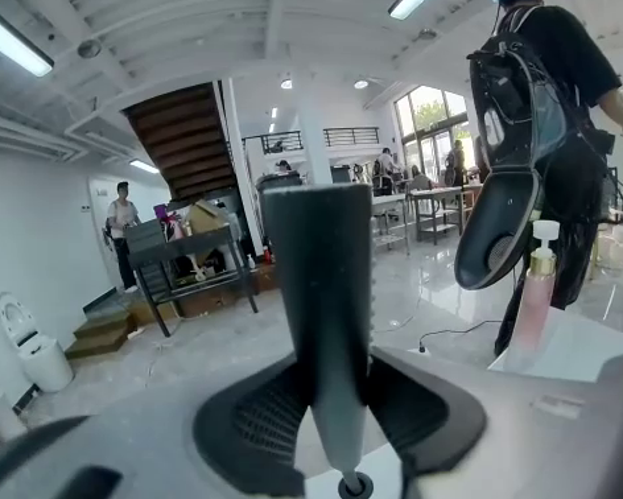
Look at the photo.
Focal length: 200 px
Taking depth into account, point (x=462, y=292) and point (x=295, y=234) are 1.9 metres apart.
The camera is separated from point (x=232, y=211) by 2.9 metres.
Depth comparison of point (x=405, y=267) and point (x=238, y=206): the farther is point (x=238, y=206).
Between point (x=156, y=341) and point (x=295, y=234), the greater distance from the camera belongs to point (x=156, y=341).
